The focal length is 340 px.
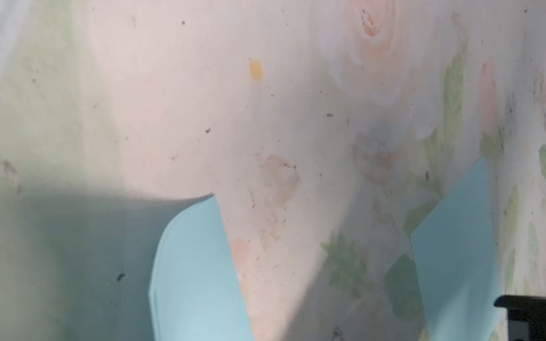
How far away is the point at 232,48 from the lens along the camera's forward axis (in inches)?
4.55

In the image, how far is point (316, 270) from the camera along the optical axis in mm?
139

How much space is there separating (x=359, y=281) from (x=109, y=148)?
12.5 centimetres

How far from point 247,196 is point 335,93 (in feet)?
0.210

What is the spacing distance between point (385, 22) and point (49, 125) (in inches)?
6.48

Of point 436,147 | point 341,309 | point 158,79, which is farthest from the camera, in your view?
point 436,147

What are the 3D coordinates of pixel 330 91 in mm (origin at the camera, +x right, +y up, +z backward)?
(21, 28, -155)

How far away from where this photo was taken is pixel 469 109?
0.269 metres

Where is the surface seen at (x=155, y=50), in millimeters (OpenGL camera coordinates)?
(-32, 30, -94)

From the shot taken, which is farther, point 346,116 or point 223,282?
point 346,116

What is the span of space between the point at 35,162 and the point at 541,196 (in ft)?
1.472

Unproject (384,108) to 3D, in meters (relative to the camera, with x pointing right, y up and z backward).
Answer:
(0.048, 0.025, -0.187)

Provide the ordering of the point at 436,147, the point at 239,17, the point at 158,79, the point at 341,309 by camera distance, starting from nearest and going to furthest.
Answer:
1. the point at 158,79
2. the point at 239,17
3. the point at 341,309
4. the point at 436,147

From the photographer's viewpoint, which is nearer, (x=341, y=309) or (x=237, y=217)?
(x=237, y=217)

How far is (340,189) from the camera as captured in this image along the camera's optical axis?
155mm

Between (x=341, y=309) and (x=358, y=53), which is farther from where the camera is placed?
(x=358, y=53)

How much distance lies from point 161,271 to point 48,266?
3.0 centimetres

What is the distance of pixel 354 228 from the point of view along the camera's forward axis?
0.161m

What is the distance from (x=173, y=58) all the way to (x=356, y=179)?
98 mm

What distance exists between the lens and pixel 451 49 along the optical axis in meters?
0.249

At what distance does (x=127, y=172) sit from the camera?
8.3 centimetres

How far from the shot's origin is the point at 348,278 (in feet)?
0.510

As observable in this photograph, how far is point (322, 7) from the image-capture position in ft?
0.505
